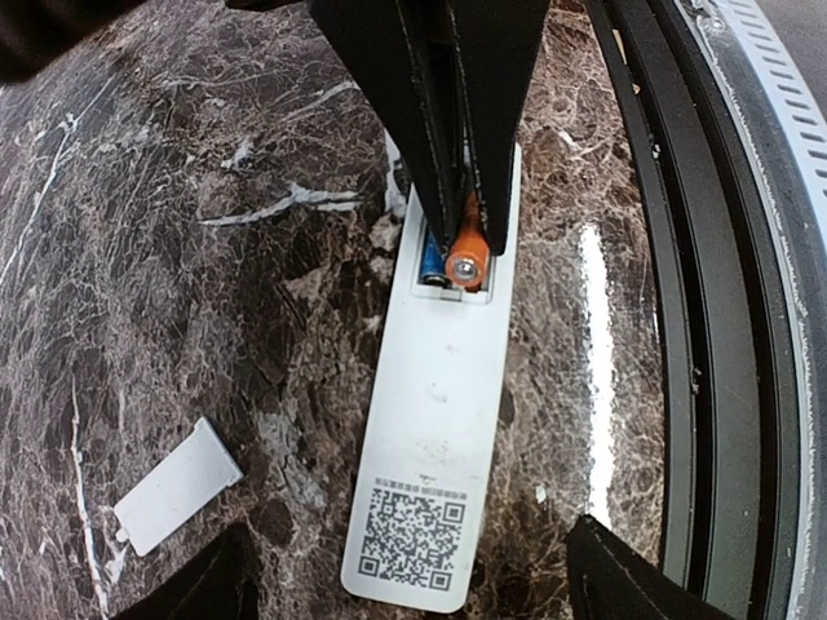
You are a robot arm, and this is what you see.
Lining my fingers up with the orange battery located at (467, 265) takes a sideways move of 0.013 meters right.
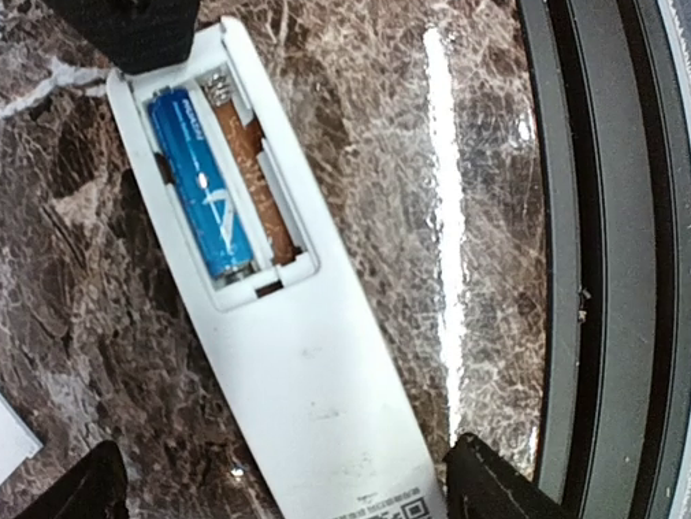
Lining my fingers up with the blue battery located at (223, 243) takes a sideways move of 0.014 meters left.
